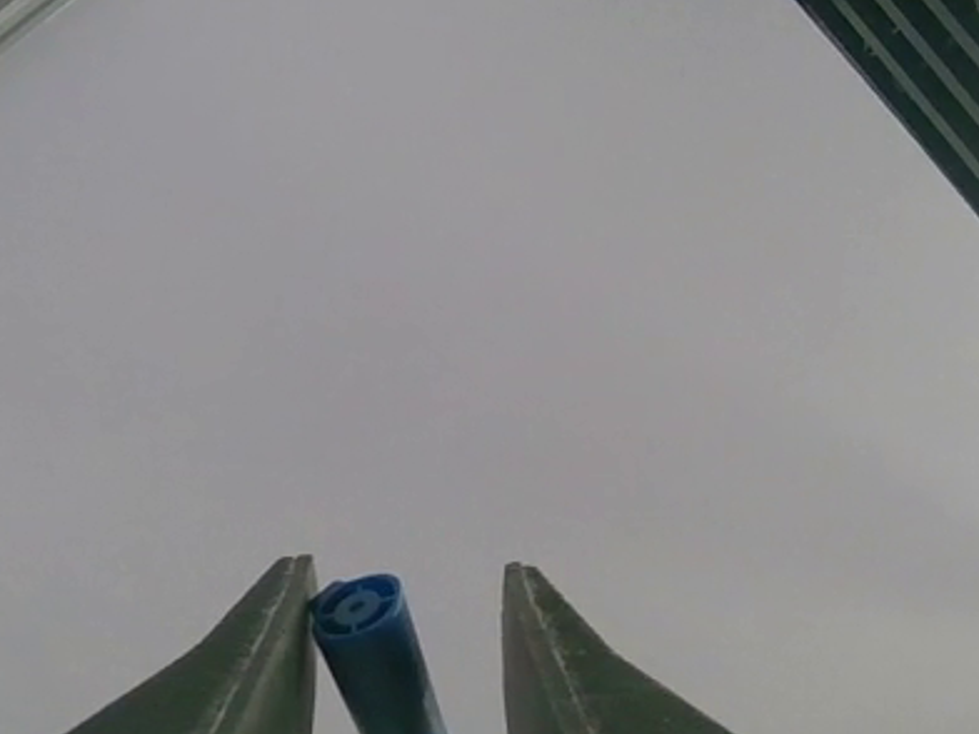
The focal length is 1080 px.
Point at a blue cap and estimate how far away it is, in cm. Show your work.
Position in the image: (360, 612)
Opposite edges: (347, 710), (430, 684)
Size in the image = √((430 - 347)² + (710 - 684)²) = 87 px
Actual size ≈ 1.1 cm
Distance from the camera = focal length × actual size / size in the image = 1080 × 1.1 / 87 = 13.7 cm
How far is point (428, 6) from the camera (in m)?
0.846
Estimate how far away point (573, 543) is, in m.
0.823
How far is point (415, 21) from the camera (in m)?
0.846
